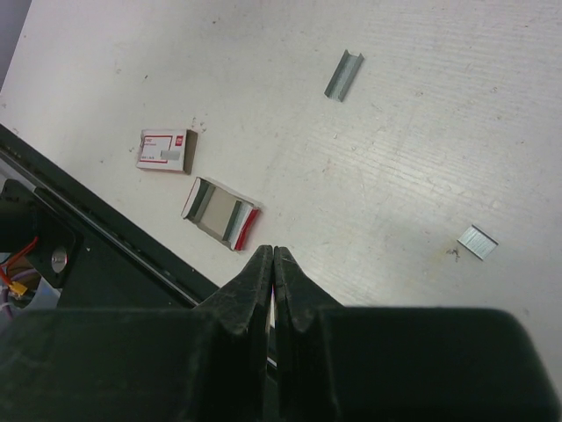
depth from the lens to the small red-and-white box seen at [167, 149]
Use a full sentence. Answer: Measured from the camera, the small red-and-white box seen at [167, 149] is 321mm away.
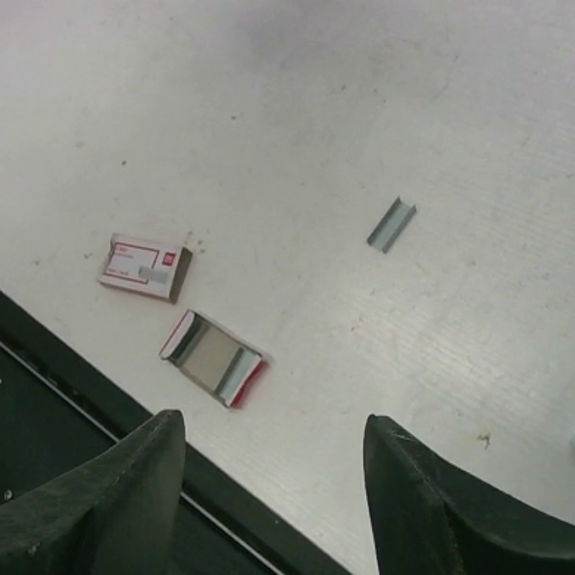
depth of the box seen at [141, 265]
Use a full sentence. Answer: Measured from the camera, the box seen at [141, 265] is 417mm away.
